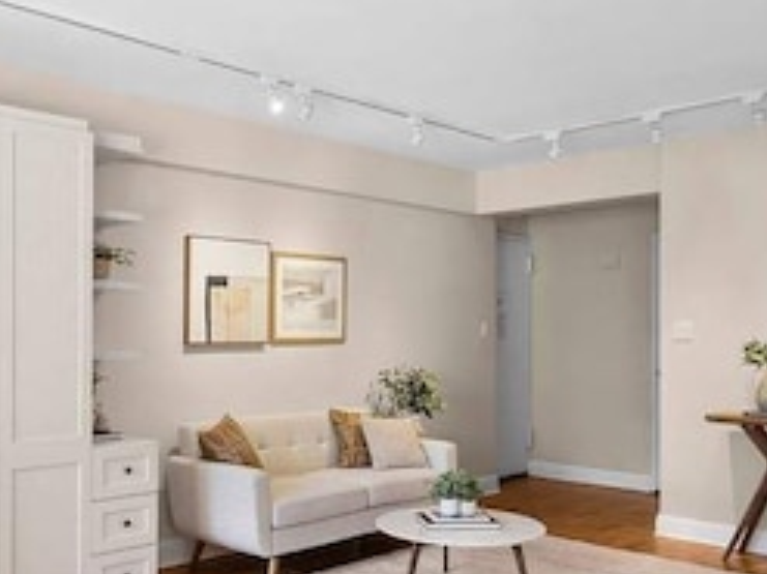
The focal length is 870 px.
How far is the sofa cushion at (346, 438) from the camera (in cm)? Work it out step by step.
Edge pixels: (345, 408), (353, 468)
Physical size ≈ 37.3 cm
Apparent size = √((353 - 345)² + (468 - 408)²) = 61 px
Distance = focal length · physical size / apparent size = 870 · 37.3 / 61 = 532.0 cm
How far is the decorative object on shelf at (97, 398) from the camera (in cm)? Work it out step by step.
Edge pixels: (93, 362), (103, 436)
Physical size ≈ 38.0 cm
Apparent size = √((103 - 93)² + (436 - 362)²) = 75 px
Distance = focal length · physical size / apparent size = 870 · 38.0 / 75 = 440.8 cm
